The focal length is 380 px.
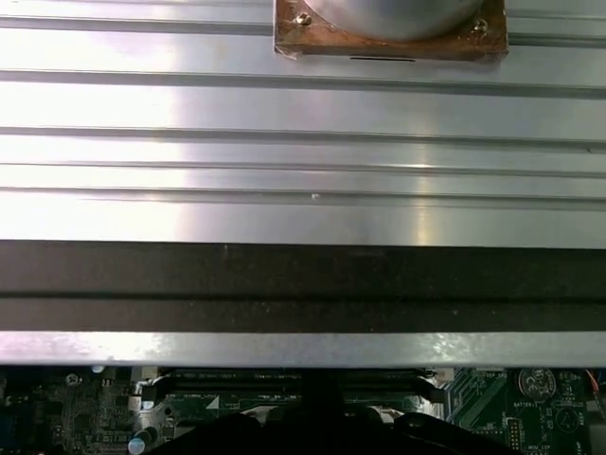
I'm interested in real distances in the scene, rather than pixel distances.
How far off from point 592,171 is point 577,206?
1.07 inches

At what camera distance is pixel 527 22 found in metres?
0.267

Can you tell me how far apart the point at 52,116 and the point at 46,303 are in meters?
0.243

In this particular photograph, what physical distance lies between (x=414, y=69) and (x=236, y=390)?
234 mm

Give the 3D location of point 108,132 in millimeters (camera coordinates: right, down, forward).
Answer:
(-128, -66, 245)

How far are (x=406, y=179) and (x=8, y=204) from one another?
26.0cm

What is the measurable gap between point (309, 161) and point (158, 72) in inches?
4.67

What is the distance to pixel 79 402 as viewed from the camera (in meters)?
0.191

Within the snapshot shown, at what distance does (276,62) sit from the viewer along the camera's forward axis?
254 millimetres

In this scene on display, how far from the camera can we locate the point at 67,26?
0.255 metres

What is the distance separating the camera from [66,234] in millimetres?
238

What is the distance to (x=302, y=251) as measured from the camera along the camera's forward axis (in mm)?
57

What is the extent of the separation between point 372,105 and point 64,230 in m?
0.218

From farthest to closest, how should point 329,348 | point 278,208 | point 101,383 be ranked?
point 278,208, point 101,383, point 329,348

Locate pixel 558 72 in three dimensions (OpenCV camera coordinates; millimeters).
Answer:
(181, -114, 264)

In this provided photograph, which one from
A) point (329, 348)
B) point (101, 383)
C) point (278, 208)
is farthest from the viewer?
point (278, 208)

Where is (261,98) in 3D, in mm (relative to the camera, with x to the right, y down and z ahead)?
(-28, -91, 253)

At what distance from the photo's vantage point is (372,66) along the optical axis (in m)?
0.257

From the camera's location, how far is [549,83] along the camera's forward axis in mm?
262

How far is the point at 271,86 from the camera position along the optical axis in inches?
9.99

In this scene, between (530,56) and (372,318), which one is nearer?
(372,318)

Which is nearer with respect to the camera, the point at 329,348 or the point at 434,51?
the point at 329,348
